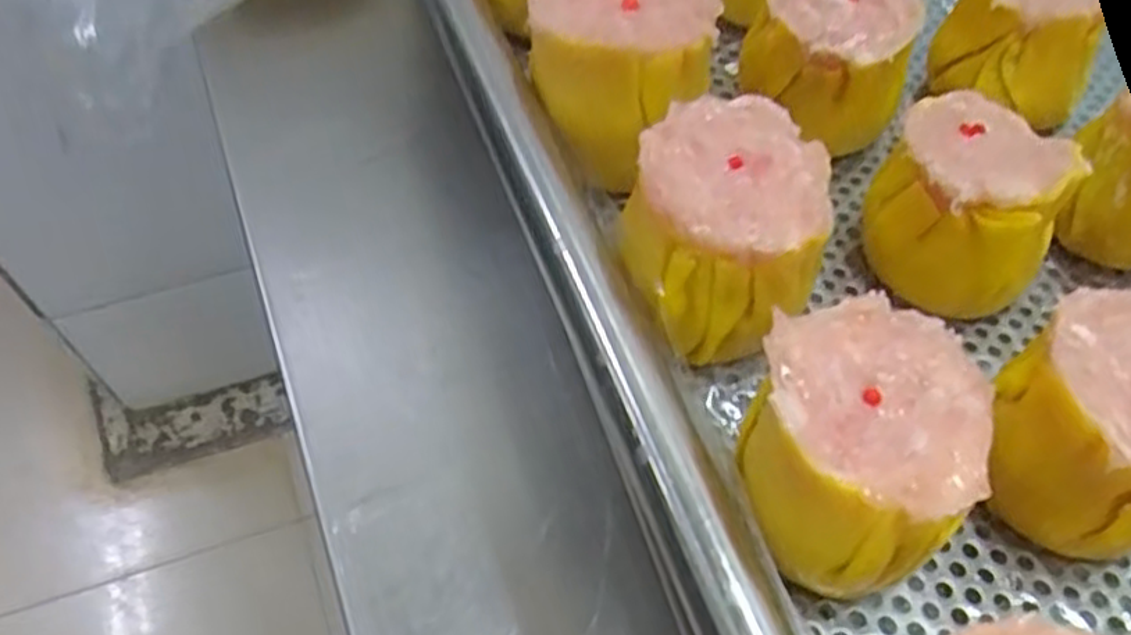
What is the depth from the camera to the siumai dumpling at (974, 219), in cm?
17.4
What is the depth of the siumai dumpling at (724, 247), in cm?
15.8
